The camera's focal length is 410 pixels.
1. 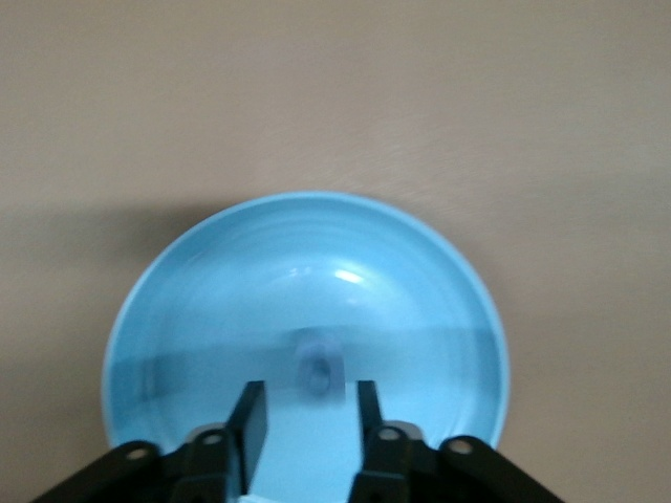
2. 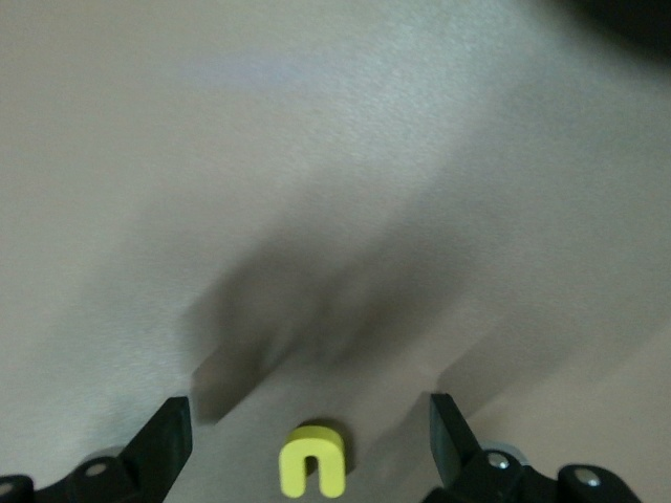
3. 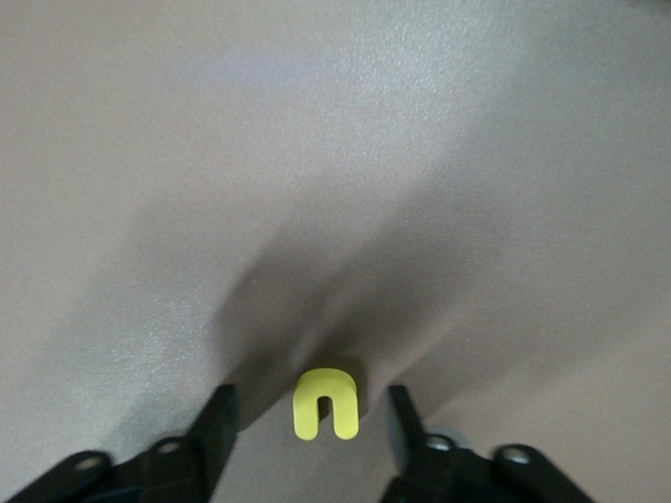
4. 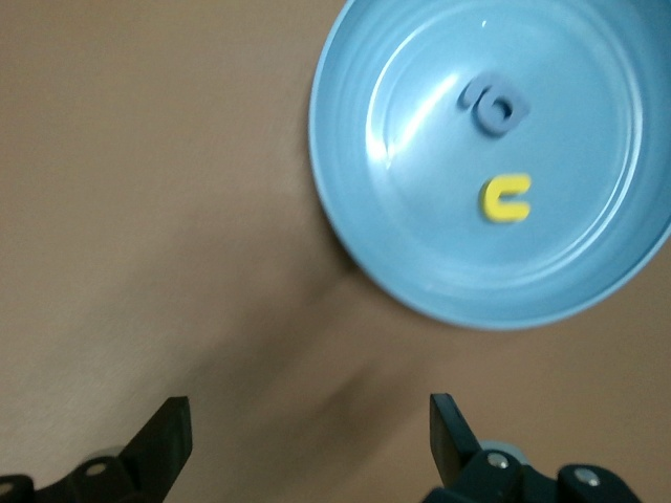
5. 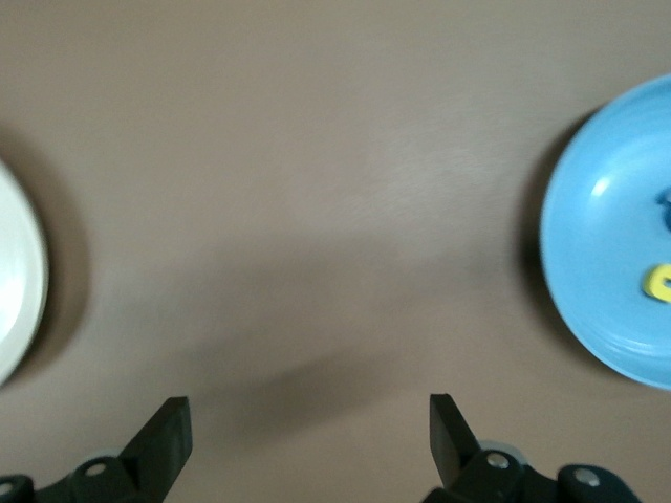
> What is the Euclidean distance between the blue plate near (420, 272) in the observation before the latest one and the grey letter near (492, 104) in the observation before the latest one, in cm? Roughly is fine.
Estimated: 10 cm.
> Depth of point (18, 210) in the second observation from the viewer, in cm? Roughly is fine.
Estimated at 14 cm.
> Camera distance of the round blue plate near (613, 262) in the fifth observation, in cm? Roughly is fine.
I'd estimate 27 cm.
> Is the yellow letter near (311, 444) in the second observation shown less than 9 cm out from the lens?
no
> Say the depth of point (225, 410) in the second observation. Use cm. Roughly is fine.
Around 15 cm.
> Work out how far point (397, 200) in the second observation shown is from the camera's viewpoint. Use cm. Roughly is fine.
I'd say 14 cm.
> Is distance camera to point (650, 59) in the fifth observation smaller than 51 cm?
yes
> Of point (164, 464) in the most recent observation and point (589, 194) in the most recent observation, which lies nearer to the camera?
Point (164, 464) in the most recent observation, by the look of it.
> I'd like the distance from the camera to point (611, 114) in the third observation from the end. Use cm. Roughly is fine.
The depth is 13 cm.
